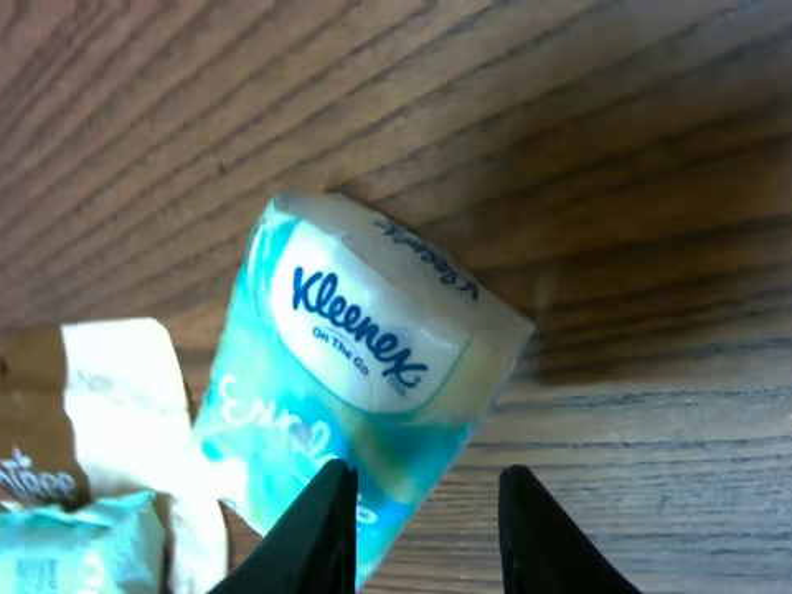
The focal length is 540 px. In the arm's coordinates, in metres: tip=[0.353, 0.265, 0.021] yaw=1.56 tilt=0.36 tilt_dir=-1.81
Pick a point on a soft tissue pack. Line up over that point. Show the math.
Soft tissue pack: at (372, 344)
Going straight down, the gripper lands at: (452, 470)
Gap right in the picture ≈ -0.013 m
Gap up in the picture ≈ 0.026 m
Picture right, in the arm's axes = (cos(yaw), sin(yaw)) = (cos(1.56), sin(1.56)) = (0.011, 1.000)
Picture up, in the arm's axes = (-sin(yaw), cos(yaw)) = (-1.000, 0.011)
Move = gap right * picture right + gap up * picture up = -0.013 * (0.011, 1.000) + 0.026 * (-1.000, 0.011) = (-0.026, -0.013) m
New position = tip + move = (0.353, 0.265) + (-0.026, -0.013) = (0.327, 0.252) m
Distance to move = sqrt((-0.026)^2 + (-0.013)^2) = 0.029 m
Already lined up (within 0.02 m)? 0.029 >= 0.02, so no
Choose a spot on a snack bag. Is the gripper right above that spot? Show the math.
Snack bag: at (56, 419)
Going straight down, the gripper lands at: (452, 470)
Gap right in the picture ≈ -0.138 m
Gap up in the picture ≈ -0.029 m (measured in the arm's xy plane; from this camera angle, the point appears above the landing spot)
Picture right, in the arm's axes = (cos(yaw), sin(yaw)) = (cos(1.56), sin(1.56)) = (0.011, 1.000)
Picture up, in the arm's axes = (-sin(yaw), cos(yaw)) = (-1.000, 0.011)
Move = gap right * picture right + gap up * picture up = -0.138 * (0.011, 1.000) + (-0.029) * (-1.000, 0.011) = (0.027, -0.138) m
New position = tip + move = (0.353, 0.265) + (0.027, -0.138) = (0.380, 0.127) m
Distance to move = sqrt(0.027^2 + (-0.138)^2) = 0.141 m
Lined up (within 0.02 m)? 0.141 >= 0.02, so no
